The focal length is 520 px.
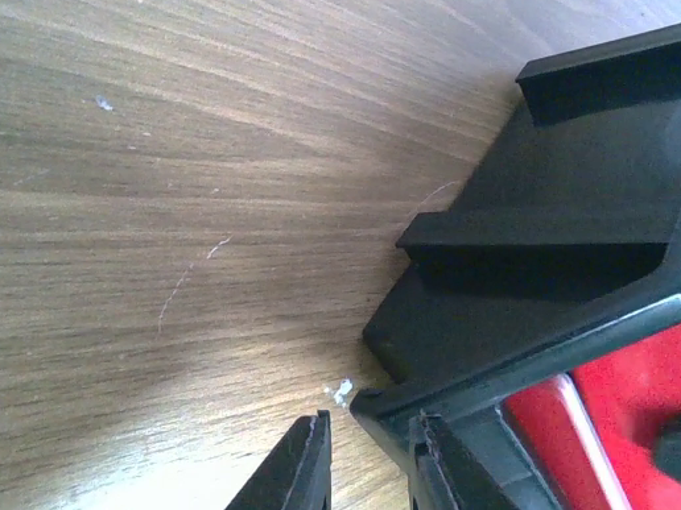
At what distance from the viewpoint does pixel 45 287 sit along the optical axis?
0.298 ft

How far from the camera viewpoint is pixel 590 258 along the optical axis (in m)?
0.11

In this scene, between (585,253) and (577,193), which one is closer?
(585,253)

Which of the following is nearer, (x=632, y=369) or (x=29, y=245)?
(x=29, y=245)

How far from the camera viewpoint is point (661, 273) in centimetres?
9.0

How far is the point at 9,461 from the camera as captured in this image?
0.287 ft

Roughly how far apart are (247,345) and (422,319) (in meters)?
0.04

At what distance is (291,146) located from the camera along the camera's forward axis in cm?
12.6

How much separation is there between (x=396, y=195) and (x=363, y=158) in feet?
0.05

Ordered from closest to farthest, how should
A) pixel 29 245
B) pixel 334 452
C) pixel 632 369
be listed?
pixel 29 245 → pixel 632 369 → pixel 334 452

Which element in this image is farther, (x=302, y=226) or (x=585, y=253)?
(x=302, y=226)

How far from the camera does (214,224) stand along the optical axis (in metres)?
0.11

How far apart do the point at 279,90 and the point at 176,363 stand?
0.216ft

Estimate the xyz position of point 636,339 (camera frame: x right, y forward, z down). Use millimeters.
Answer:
(54, 90, 15)

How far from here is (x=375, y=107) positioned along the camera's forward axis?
146mm

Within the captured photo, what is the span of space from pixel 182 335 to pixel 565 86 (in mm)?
153

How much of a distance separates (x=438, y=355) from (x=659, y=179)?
65mm

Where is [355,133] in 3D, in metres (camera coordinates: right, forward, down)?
(0.004, 0.140, -0.033)

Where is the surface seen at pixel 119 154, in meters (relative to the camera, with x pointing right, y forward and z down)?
(-0.041, 0.099, -0.019)

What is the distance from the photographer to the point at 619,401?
0.12 m

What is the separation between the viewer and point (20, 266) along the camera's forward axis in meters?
0.09

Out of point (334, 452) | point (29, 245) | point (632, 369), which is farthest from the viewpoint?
point (334, 452)

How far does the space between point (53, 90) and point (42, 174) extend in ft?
0.05
